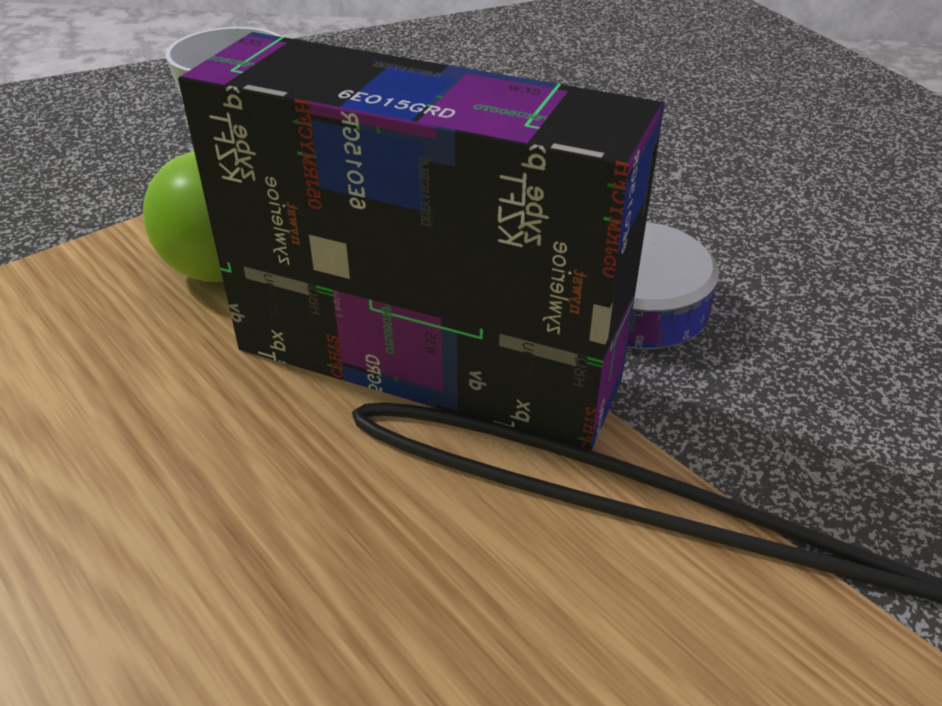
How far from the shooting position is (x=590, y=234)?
0.348 metres

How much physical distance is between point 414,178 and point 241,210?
100 millimetres

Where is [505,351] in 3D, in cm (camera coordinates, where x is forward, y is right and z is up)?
(40.5, 1.6, 0.1)

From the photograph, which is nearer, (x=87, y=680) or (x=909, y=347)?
(x=87, y=680)

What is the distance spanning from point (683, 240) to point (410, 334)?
0.182 metres

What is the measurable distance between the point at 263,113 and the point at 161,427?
167mm

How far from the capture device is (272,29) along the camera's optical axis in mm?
2883

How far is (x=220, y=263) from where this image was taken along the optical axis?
44.5cm

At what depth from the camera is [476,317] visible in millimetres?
399

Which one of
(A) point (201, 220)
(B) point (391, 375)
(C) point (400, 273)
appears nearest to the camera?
(C) point (400, 273)

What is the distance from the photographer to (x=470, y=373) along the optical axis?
42.3 cm

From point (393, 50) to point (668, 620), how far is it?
0.615 metres

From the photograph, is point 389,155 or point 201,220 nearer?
point 389,155

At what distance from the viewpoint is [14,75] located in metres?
2.599

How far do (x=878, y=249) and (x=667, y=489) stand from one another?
0.266m

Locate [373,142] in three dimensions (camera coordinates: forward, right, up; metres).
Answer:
(0.362, -0.040, 0.087)

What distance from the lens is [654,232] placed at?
0.512 metres

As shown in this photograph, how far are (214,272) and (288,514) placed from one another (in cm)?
17.2

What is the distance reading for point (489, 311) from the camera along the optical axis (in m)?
0.394

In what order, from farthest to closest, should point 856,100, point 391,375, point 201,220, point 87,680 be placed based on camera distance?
point 856,100 → point 201,220 → point 391,375 → point 87,680

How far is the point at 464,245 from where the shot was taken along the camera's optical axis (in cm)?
37.7

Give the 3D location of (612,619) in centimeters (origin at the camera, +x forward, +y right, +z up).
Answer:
(35.7, 5.8, -10.8)

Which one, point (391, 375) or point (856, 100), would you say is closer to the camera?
point (391, 375)
